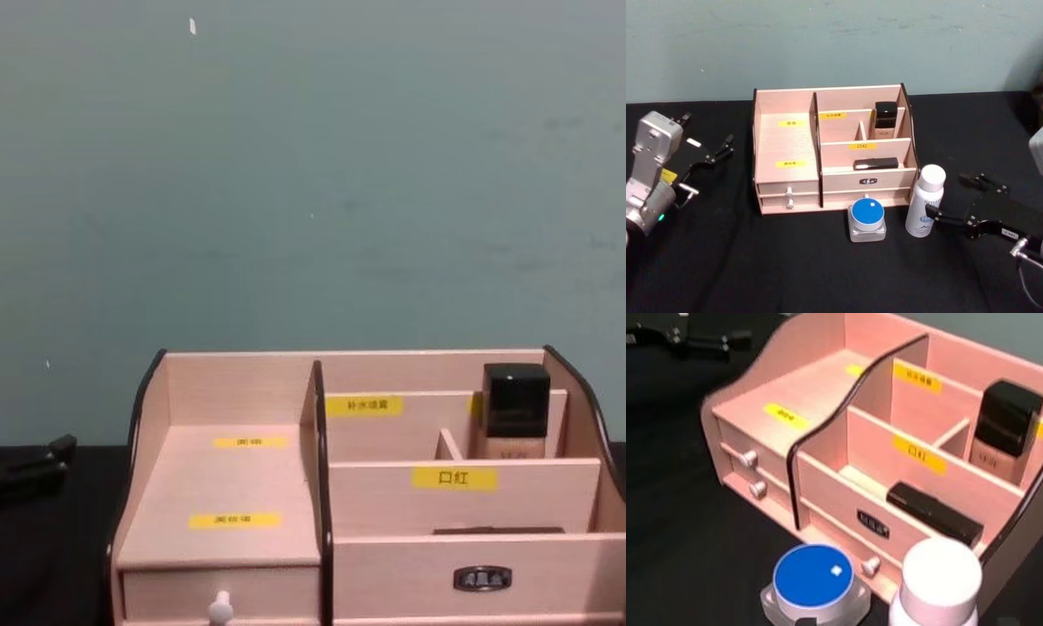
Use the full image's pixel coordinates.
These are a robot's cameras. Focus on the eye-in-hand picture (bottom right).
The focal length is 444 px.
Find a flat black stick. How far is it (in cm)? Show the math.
Position in the image: (933, 512)
Edges: (890, 488), (978, 538)
Apparent span = sqrt((978 - 890)^2 + (538 - 488)^2) = 101 px
Real span ≈ 7.8 cm
Depth = focal length * real span / apparent span = 444 * 7.8 / 101 = 34.3 cm
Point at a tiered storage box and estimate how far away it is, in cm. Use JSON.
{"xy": [811, 391], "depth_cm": 41.8}
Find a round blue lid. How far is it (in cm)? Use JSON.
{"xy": [814, 584], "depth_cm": 29.0}
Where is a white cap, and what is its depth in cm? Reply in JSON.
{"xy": [942, 573], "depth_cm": 19.6}
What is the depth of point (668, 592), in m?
0.34
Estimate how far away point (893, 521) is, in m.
0.30
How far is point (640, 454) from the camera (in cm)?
46.7
